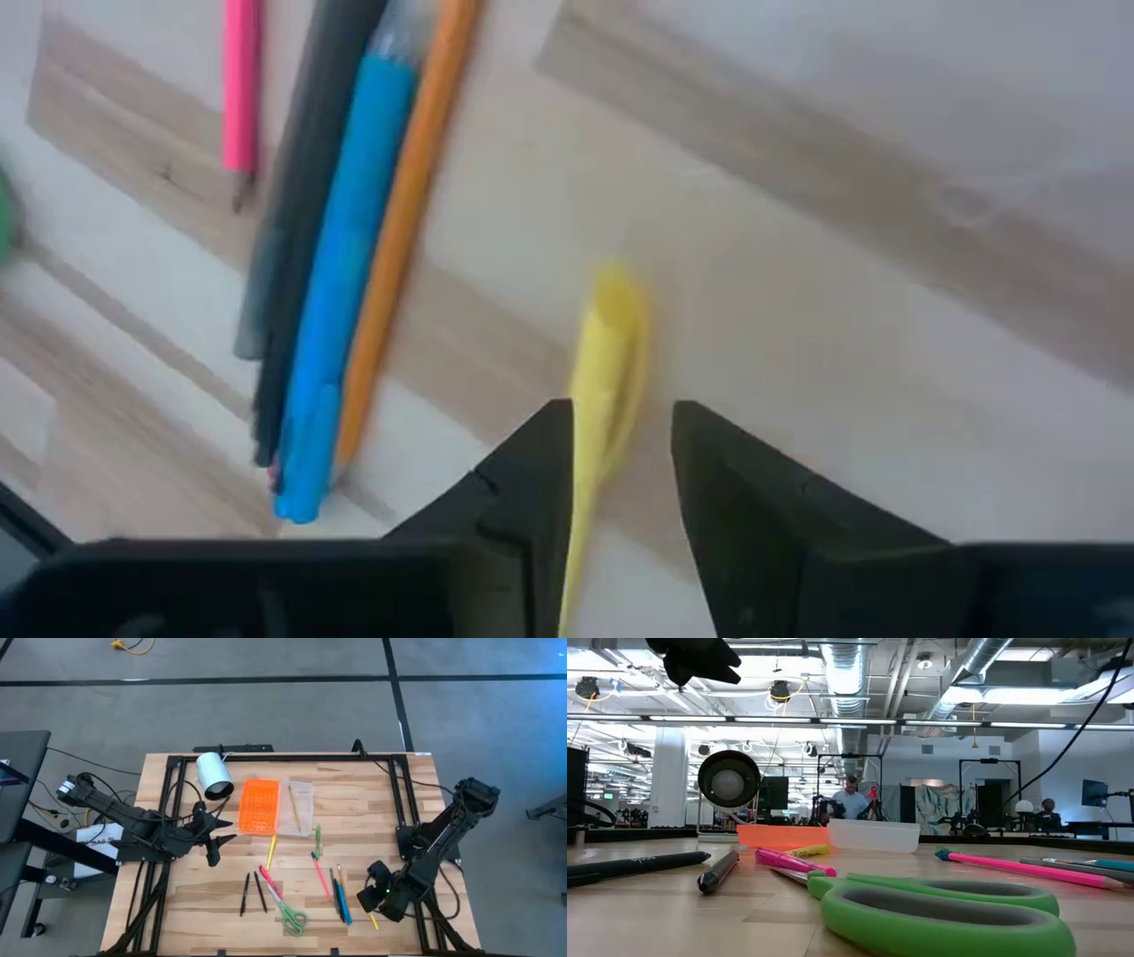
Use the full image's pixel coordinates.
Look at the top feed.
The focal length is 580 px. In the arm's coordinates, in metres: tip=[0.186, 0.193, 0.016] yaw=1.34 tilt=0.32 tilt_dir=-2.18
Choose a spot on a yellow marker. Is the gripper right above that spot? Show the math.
Yellow marker: at (605, 383)
Where the gripper would land: (654, 370)
Gap right in the image ≈ -0.011 m
Gap up in the image ≈ -0.003 m
Image right, in the arm's axes = (cos(yaw), sin(yaw)) = (cos(1.34), sin(1.34)) = (0.229, 0.973)
Image up, in the arm's axes = (-sin(yaw), cos(yaw)) = (-0.973, 0.229)
Move = gap right * image right + gap up * image up = -0.011 * (0.229, 0.973) + (-0.003) * (-0.973, 0.229) = (0.000, -0.011) m
Goal = tip + move = (0.186, 0.193) + (0.000, -0.011) = (0.186, 0.182) m
Distance to move = sqrt(0.000^2 + (-0.011)^2) = 0.011 m
Lined up (within 0.02 m)? 0.011 < 0.02, so yes
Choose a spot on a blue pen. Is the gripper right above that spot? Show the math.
Blue pen: at (343, 283)
Where the gripper would land: (654, 370)
Gap right in the image ≈ -0.079 m
Gap up in the image ≈ 0.018 m
Image right, in the arm's axes = (cos(yaw), sin(yaw)) = (cos(1.34), sin(1.34)) = (0.229, 0.973)
Image up, in the arm's axes = (-sin(yaw), cos(yaw)) = (-0.973, 0.229)
Move = gap right * image right + gap up * image up = -0.079 * (0.229, 0.973) + 0.018 * (-0.973, 0.229) = (-0.036, -0.073) m
Goal = tip + move = (0.186, 0.193) + (-0.036, -0.073) = (0.150, 0.120) m
Distance to move = sqrt((-0.036)^2 + (-0.073)^2) = 0.081 m
Lined up (within 0.02 m)? 0.081 >= 0.02, so no
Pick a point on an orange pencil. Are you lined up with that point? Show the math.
Orange pencil: at (412, 203)
Where the gripper would land: (654, 370)
Gap right in the image ≈ -0.062 m
Gap up in the image ≈ 0.039 m
Image right, in the arm's axes = (cos(yaw), sin(yaw)) = (cos(1.34), sin(1.34)) = (0.229, 0.973)
Image up, in the arm's axes = (-sin(yaw), cos(yaw)) = (-0.973, 0.229)
Move = gap right * image right + gap up * image up = -0.062 * (0.229, 0.973) + 0.039 * (-0.973, 0.229) = (-0.052, -0.051) m
Goal = tip + move = (0.186, 0.193) + (-0.052, -0.051) = (0.134, 0.142) m
Distance to move = sqrt((-0.052)^2 + (-0.051)^2) = 0.073 m
Lined up (within 0.02 m)? 0.073 >= 0.02, so no
